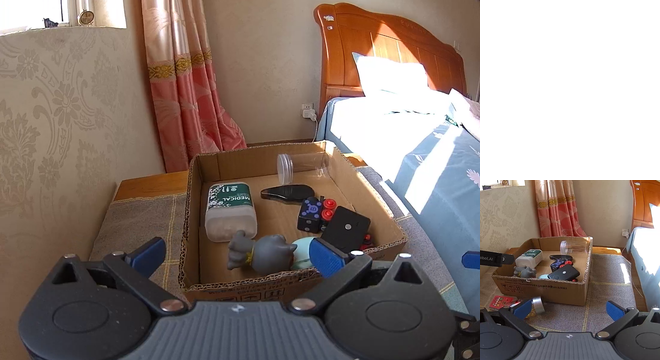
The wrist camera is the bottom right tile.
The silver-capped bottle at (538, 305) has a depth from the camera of 232 mm.
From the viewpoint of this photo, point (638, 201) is 912 mm away.
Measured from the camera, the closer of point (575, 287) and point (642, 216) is point (575, 287).
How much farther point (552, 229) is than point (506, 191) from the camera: 451 mm.
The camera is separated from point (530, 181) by 659 mm.
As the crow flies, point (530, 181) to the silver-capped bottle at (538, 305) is 893 mm.
